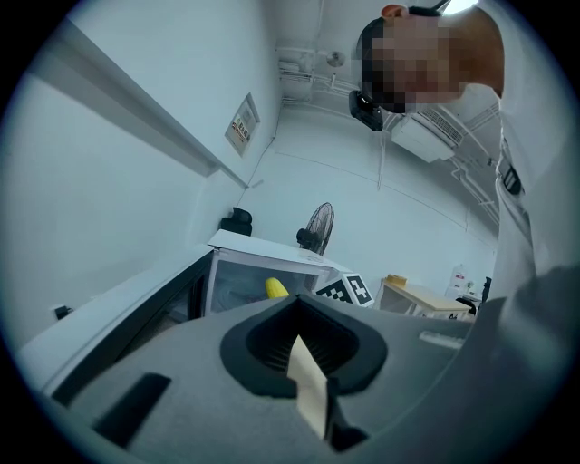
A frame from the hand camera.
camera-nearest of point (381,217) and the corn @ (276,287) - the corn @ (276,287)
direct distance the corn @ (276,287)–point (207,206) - 1.18 m
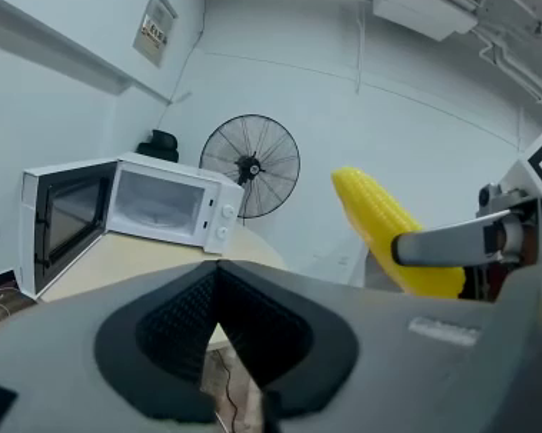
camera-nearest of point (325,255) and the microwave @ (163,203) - the microwave @ (163,203)
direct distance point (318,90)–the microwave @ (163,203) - 1.80 m
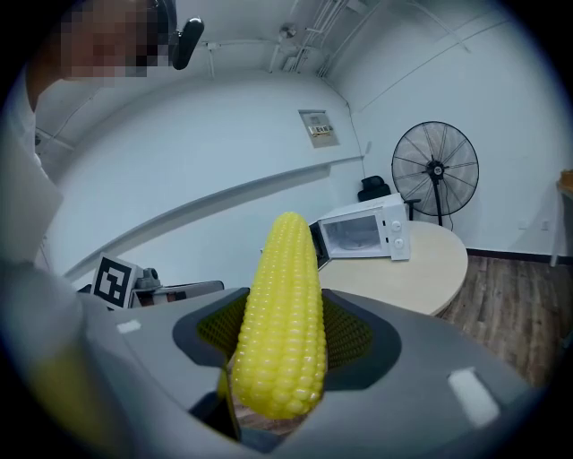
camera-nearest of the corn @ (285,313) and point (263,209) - the corn @ (285,313)
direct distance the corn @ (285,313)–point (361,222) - 0.93 m
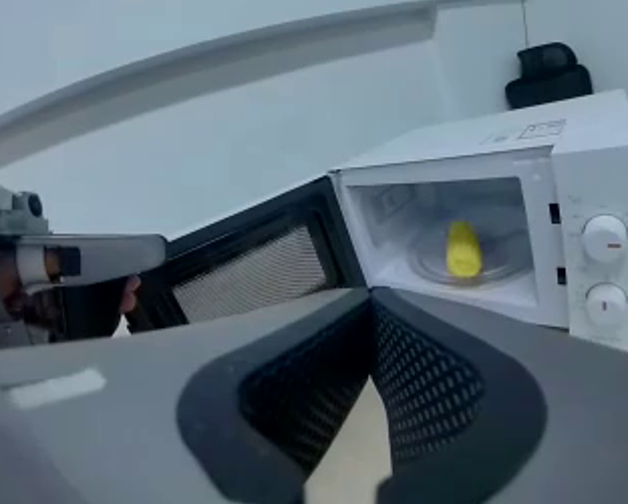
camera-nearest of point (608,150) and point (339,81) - point (608,150)
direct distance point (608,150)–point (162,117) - 1.34 m
